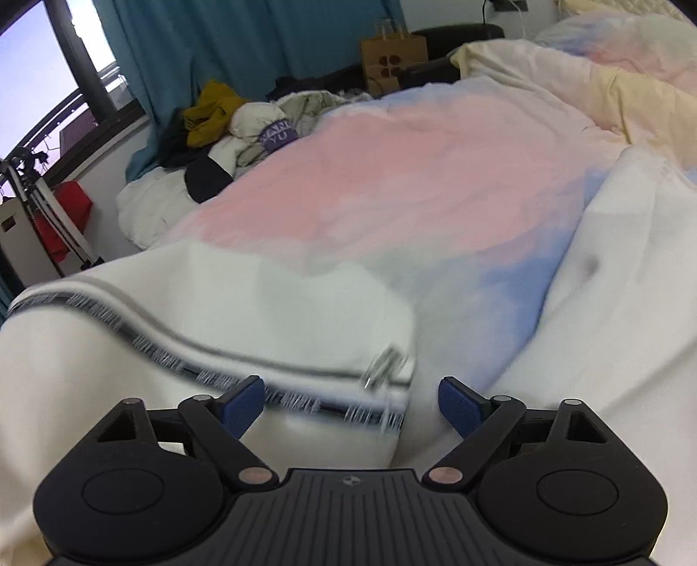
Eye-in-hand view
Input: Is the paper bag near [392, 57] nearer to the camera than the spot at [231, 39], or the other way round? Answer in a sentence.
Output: The spot at [231, 39] is the nearer one.
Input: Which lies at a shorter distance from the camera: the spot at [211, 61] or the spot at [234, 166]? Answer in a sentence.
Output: The spot at [234, 166] sits closer.
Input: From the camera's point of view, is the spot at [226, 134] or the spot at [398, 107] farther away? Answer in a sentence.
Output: That's the spot at [226, 134].
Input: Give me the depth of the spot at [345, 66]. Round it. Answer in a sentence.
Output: It's about 136cm away.
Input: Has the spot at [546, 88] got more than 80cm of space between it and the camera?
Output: no
